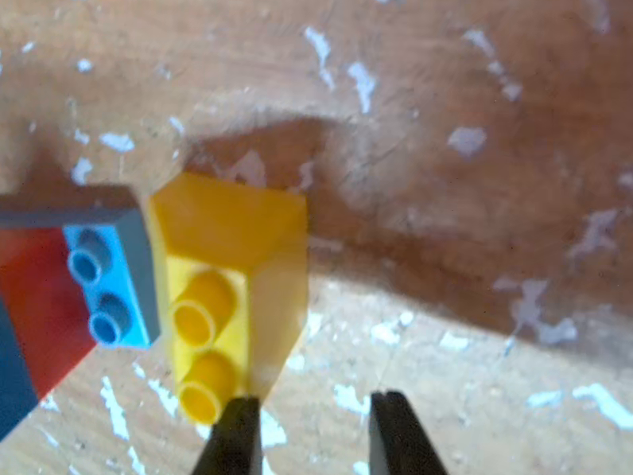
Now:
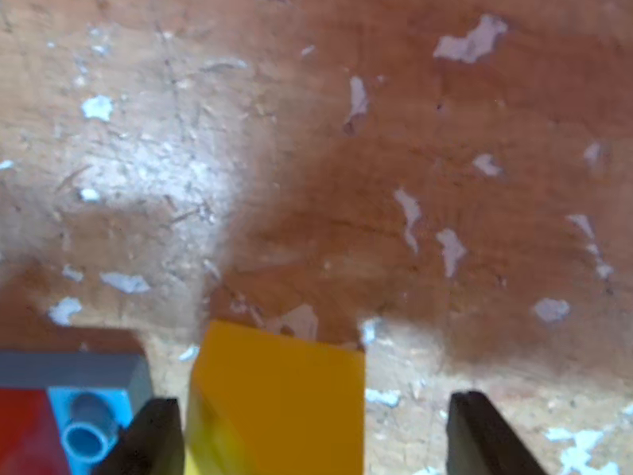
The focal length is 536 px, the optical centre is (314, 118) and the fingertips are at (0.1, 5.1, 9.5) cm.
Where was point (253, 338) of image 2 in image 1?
[208, 184]
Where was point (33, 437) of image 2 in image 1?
[49, 264]
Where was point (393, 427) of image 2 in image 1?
[343, 277]
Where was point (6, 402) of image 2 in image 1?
[32, 236]
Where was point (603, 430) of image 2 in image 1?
[550, 278]
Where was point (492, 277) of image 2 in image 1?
[404, 109]
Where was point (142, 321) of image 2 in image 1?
[134, 176]
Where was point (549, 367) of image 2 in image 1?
[478, 205]
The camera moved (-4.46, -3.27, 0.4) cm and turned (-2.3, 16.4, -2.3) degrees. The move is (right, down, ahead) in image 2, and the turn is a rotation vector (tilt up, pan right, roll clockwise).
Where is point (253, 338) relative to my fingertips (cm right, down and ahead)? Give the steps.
In image 1: (208, 184)
Lens distortion: small
With the camera's turn undone = (208, 184) rotated by (2.3, -16.4, 2.3) degrees = (32, 160)
Disparity in x = 32 - 253 = -221 px
Pixels from centre = 32 - 314 = -282 px
Depth = (focal length * move right - pixels from centre * move ahead) / disparity = (536 * (-4.46) - (-282) * 0.4) / (-221) = (-2390.56 - (-112.8)) / (-221) = -2277.76 / (-221) = 10.3 cm
Right of the camera: about -1.2 cm
Down from the camera: about 3.9 cm
From the fingertips = (right, down, depth) - fingertips = (-1.2, 3.9, 10.3) - (0.1, 5.1, 9.5) = (-1.3, -1.2, 0.8) cm
Between the fingers? maybe
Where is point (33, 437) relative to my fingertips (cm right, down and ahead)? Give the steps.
In image 1: (49, 264)
Lens distortion: small
With the camera's turn undone = (49, 264) rotated by (2.3, -16.4, 2.3) degrees = (-183, 254)
Disparity in x = -183 - 33 = -216 px
Pixels from centre = -183 - 314 = -497 px
Depth = (focal length * move right - pixels from centre * move ahead) / disparity = (536 * (-4.46) - (-497) * 0.4) / (-216) = (-2390.56 - (-198.8)) / (-216) = -2191.76 / (-216) = 10.1 cm
Right of the camera: about -5.3 cm
Down from the camera: about 5.6 cm
From the fingertips = (right, down, depth) - fingertips = (-5.3, 5.6, 10.1) - (0.1, 5.1, 9.5) = (-5.4, 0.5, 0.6) cm
Between the fingers? no
